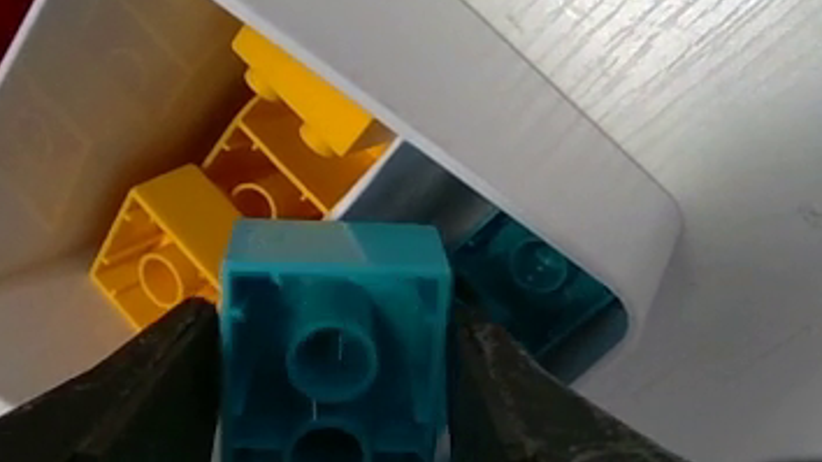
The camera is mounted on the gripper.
What's the fingertip-to-target distance if the target is the cyan lego @ (330, 305)? Answer in mm. Just the number. -> 17
